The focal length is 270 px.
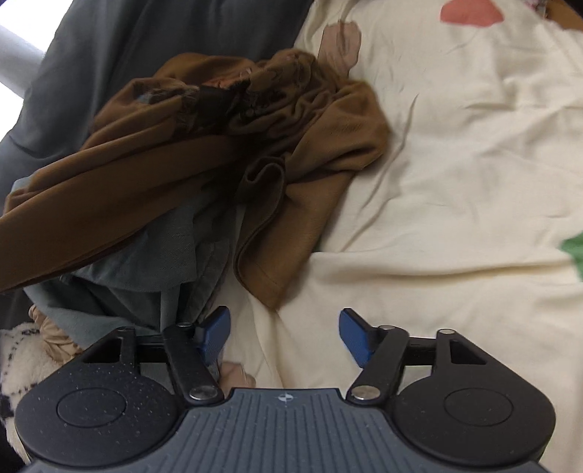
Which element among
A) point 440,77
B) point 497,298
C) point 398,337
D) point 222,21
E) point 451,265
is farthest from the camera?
point 222,21

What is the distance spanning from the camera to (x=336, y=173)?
188 mm

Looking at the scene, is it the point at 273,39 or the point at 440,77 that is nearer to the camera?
the point at 440,77

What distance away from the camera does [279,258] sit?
0.183m

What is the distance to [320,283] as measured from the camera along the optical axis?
17.2 centimetres

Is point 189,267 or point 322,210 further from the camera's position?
point 189,267

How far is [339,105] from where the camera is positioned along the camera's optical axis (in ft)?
0.652

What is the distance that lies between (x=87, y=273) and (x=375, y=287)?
250mm

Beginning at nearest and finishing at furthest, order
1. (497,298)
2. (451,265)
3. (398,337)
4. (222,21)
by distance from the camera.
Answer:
(398,337), (497,298), (451,265), (222,21)

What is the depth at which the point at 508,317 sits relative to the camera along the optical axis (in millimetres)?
96

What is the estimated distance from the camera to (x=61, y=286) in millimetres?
254

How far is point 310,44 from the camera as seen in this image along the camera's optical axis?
0.278 meters

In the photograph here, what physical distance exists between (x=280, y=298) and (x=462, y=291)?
0.112 metres

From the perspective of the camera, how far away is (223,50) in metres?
0.286

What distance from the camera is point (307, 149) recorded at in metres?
0.191

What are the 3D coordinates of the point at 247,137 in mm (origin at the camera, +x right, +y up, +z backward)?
(-36, 81, -214)

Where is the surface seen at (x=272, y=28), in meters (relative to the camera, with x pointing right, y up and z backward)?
(-0.024, 0.270, -0.281)

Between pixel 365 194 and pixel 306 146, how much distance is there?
5.5cm

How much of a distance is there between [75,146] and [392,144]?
399mm

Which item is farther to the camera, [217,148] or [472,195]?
[217,148]

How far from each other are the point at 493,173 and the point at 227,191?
215 millimetres

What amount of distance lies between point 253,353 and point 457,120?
8.65 inches

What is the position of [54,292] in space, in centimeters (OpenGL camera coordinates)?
(-30.7, -6.8, -25.1)
